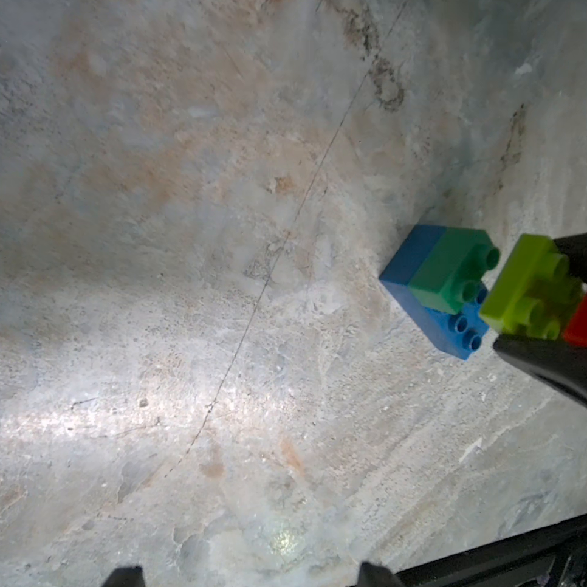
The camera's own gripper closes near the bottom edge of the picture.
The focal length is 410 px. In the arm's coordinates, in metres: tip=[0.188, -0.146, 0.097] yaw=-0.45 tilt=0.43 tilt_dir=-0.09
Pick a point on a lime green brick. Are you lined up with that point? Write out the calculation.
Lime green brick: at (532, 299)
Going straight down, the gripper lands at: (163, 414)
Error right in the picture ≈ 0.129 m
Error up in the picture ≈ 0.047 m
Picture right, in the arm's axes = (cos(yaw), sin(yaw)) = (cos(-0.45), sin(-0.45)) = (0.900, -0.435)
Picture up, in the arm's axes = (-sin(yaw), cos(yaw)) = (0.435, 0.900)
Move = error right × picture right + error up × picture up = 0.129 × (0.900, -0.435) + 0.047 × (0.435, 0.900) = (0.137, -0.014) m
New position = tip + move = (0.188, -0.146) + (0.137, -0.014) = (0.325, -0.160) m
Length of the move = √(0.137² + (-0.014)²) = 0.138 m
Lined up (within 0.02 m)? 0.138 ≥ 0.02, so no
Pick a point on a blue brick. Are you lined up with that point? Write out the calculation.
Blue brick: at (456, 333)
Going straight down, the gripper lands at: (163, 414)
Error right in the picture ≈ 0.132 m
Error up in the picture ≈ 0.025 m
Picture right, in the arm's axes = (cos(yaw), sin(yaw)) = (cos(-0.45), sin(-0.45)) = (0.900, -0.435)
Picture up, in the arm's axes = (-sin(yaw), cos(yaw)) = (0.435, 0.900)
Move = error right × picture right + error up × picture up = 0.132 × (0.900, -0.435) + 0.025 × (0.435, 0.900) = (0.130, -0.035) m
New position = tip + move = (0.188, -0.146) + (0.130, -0.035) = (0.318, -0.181) m
Length of the move = √(0.130² + (-0.035)²) = 0.135 m
Lined up (within 0.02 m)? 0.135 ≥ 0.02, so no
